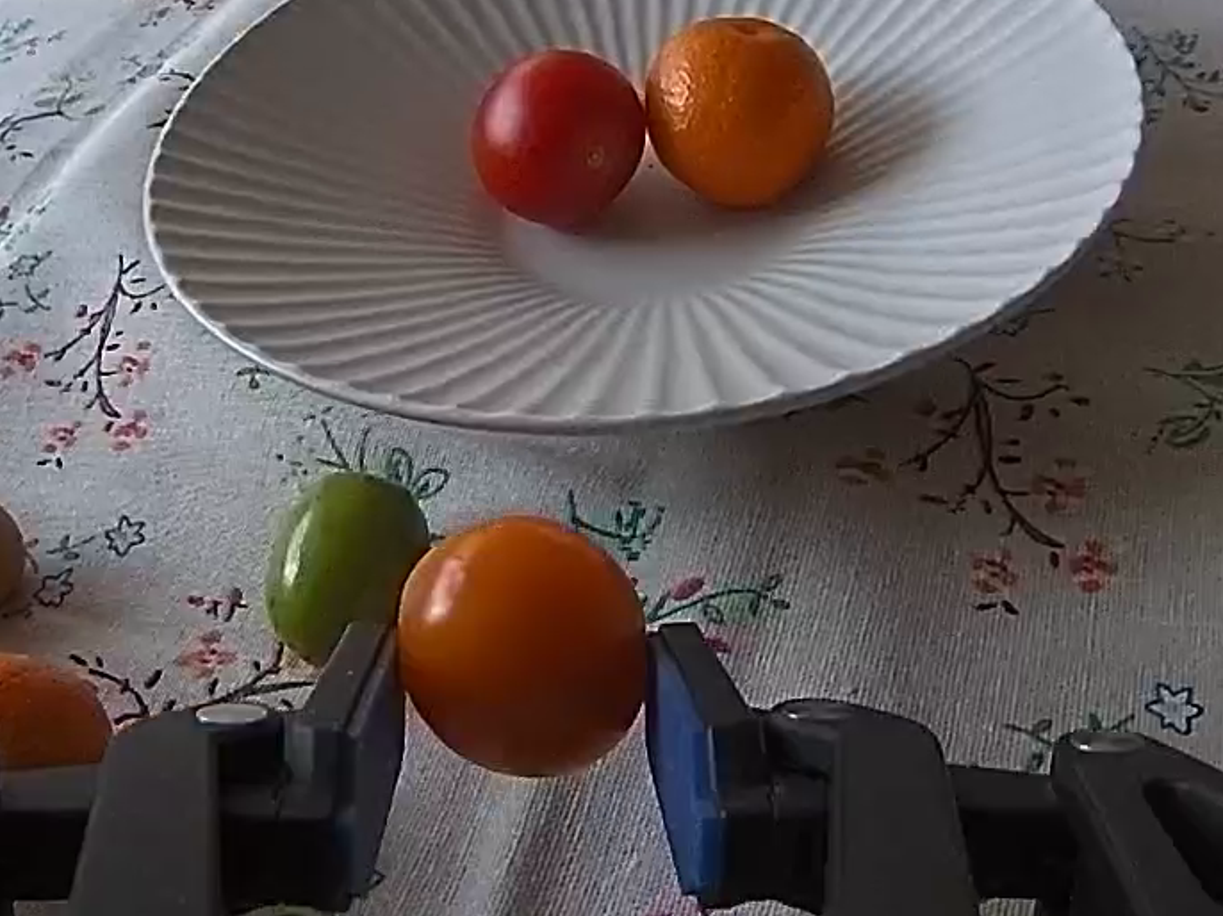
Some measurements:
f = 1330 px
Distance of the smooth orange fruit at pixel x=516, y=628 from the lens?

130 mm

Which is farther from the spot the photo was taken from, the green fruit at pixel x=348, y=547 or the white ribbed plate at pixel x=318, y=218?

the white ribbed plate

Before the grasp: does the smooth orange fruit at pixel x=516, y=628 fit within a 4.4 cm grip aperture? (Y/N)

Y

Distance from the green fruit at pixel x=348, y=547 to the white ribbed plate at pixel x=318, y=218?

90 mm

